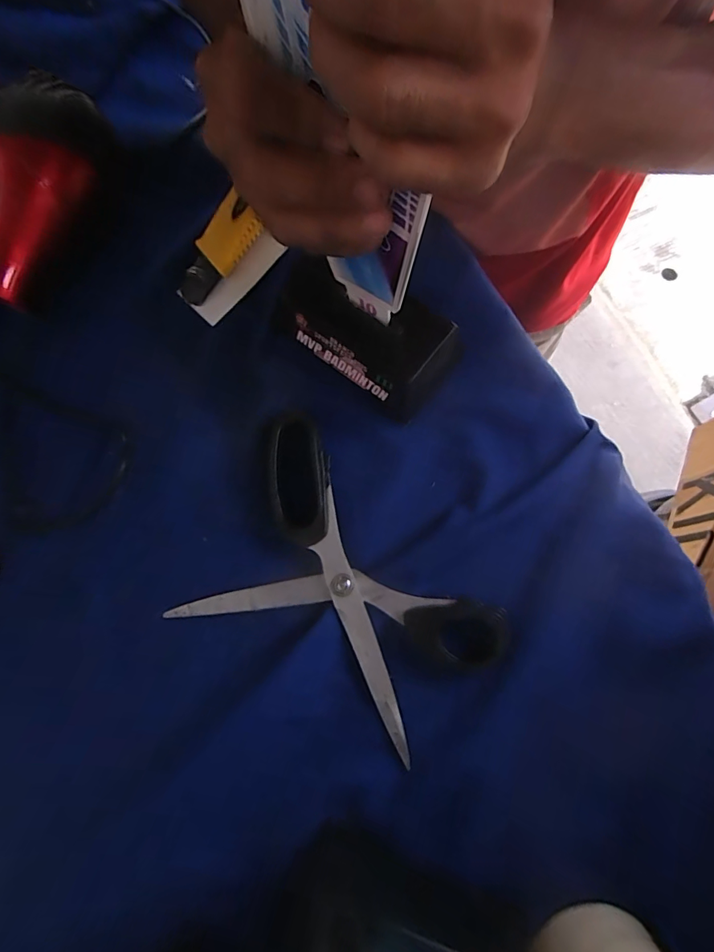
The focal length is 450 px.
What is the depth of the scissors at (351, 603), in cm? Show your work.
Edges: (266, 490), (506, 641)
Physical size parallel to the image plane ≈ 17.4 cm
Apparent size = √((506 - 266)² + (641 - 490)²) = 284 px
Distance from the camera = focal length × physical size / apparent size = 450 × 17.4 / 284 = 27.6 cm
